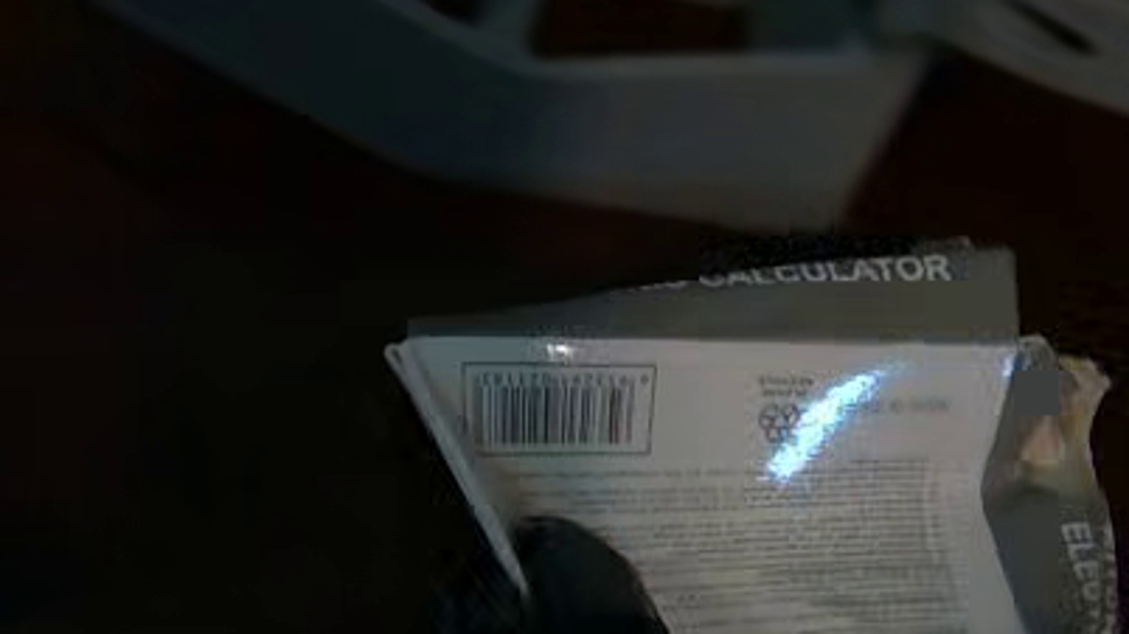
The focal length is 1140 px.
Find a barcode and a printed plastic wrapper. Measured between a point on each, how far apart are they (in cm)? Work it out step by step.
Barcode: at (526, 408), depth: about 12.1 cm
Printed plastic wrapper: at (832, 458), depth: about 12.1 cm
Offset in the image plane: about 3.3 cm
Depth offset = 12.1 - 12.1 = 0.0 cm
Distance = sqrt(offset in the image plane^2 + depth offset^2) = sqrt(3.3^2 + 0.0^2) = 3.3 cm
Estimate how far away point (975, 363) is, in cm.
13.1
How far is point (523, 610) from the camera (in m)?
0.095
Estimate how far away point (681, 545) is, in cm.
11.5
